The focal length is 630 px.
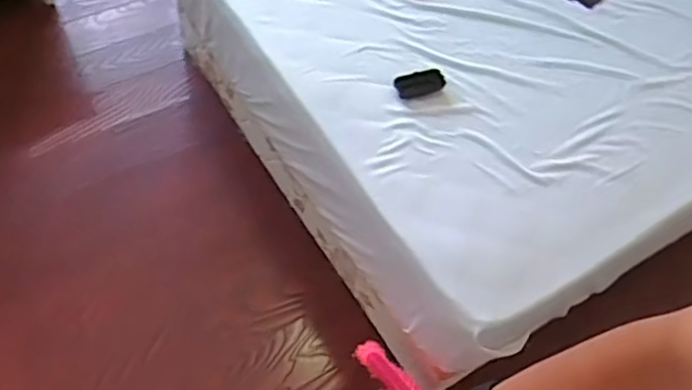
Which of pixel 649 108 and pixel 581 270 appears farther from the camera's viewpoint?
pixel 649 108

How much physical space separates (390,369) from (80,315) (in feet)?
2.348

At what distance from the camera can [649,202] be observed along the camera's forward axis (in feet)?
4.394

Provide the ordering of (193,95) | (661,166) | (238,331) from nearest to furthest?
(661,166) → (238,331) → (193,95)

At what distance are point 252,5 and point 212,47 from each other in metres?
0.248

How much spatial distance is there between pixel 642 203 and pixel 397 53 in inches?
24.26

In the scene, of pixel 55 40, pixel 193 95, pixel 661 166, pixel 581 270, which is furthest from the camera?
pixel 55 40

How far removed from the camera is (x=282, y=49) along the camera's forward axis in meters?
1.358

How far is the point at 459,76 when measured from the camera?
1.375 m

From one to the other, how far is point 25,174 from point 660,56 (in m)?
1.658

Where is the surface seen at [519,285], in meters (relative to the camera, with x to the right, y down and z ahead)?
(0.323, 0.167, 1.170)

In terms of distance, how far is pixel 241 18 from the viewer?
1408mm

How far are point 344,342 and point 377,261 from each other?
34.4cm

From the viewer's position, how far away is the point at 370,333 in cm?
153.2

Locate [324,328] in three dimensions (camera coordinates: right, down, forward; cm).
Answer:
(-5.3, 32.9, 154.6)

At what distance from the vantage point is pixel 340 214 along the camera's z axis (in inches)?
52.21

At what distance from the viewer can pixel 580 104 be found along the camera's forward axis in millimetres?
1399

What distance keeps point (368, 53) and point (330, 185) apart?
311 millimetres

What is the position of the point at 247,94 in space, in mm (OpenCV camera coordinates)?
(-240, -245, 1528)

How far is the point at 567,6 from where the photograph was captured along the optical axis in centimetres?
151.6

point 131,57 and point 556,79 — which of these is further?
point 131,57

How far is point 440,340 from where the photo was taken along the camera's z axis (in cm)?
120.8

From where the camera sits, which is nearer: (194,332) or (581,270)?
(581,270)
